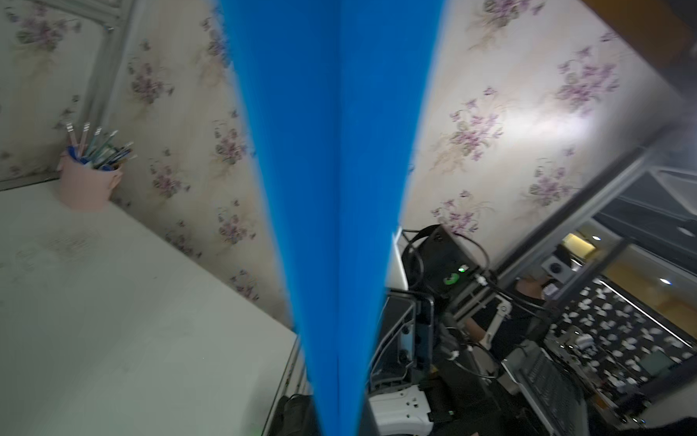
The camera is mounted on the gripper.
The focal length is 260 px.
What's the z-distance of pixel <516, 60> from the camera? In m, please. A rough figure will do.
0.54 m

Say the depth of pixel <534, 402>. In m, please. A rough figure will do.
0.50 m

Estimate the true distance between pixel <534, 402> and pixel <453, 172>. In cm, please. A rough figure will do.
45 cm

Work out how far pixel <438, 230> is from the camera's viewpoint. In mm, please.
294 mm

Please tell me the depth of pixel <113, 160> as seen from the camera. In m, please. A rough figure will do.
0.61 m

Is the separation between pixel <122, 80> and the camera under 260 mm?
no

